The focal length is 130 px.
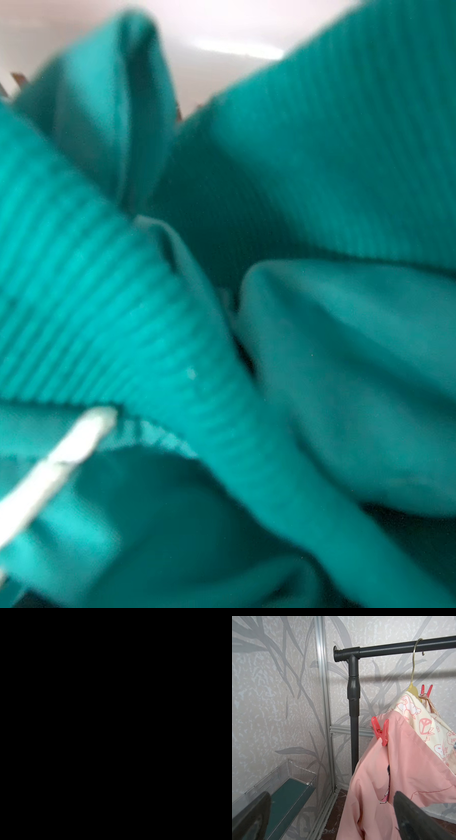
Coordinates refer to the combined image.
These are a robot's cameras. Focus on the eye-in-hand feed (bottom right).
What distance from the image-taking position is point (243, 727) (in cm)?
28.6

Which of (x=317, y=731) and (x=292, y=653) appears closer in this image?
(x=292, y=653)

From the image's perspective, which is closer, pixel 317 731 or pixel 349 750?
pixel 317 731

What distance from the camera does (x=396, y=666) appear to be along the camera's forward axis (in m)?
0.511

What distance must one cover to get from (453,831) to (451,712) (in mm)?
510

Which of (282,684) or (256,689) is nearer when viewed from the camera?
(256,689)

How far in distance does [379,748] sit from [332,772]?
61.4 centimetres

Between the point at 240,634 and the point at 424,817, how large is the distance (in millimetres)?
418

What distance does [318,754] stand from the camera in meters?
0.650

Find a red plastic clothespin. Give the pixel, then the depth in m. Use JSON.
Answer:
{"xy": [381, 730], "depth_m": 0.249}

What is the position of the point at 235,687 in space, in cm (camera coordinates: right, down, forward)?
(-24.6, -8.7, 26.3)

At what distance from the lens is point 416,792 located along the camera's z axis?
0.298 meters

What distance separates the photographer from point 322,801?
73.6cm

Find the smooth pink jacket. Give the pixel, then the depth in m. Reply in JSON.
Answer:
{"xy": [407, 771], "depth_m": 0.280}

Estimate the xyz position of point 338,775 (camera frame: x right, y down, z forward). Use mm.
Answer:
(-37, 287, 816)

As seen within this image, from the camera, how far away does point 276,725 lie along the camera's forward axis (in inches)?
14.88

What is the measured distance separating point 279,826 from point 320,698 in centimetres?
48.0

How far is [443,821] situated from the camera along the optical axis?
25.80 inches

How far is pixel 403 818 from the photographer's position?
0.285 ft
